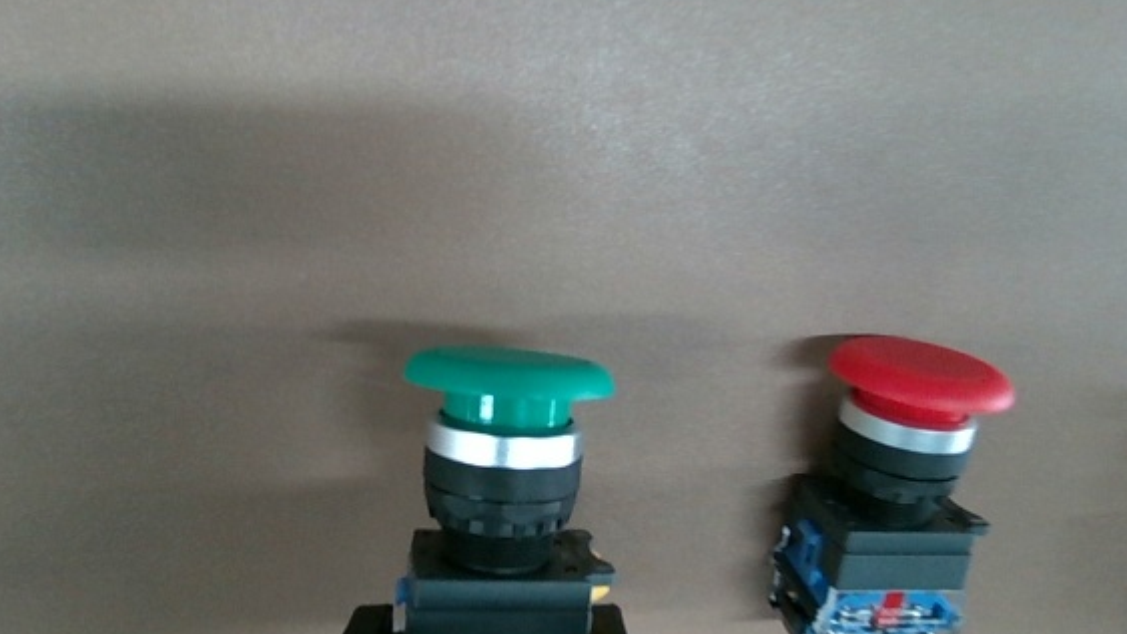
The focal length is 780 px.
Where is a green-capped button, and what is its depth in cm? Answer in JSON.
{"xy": [500, 390], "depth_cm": 13.2}
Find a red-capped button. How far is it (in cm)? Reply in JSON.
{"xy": [905, 380], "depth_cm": 16.1}
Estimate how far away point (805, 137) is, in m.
0.170
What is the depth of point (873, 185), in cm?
17.4
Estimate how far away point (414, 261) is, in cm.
16.7
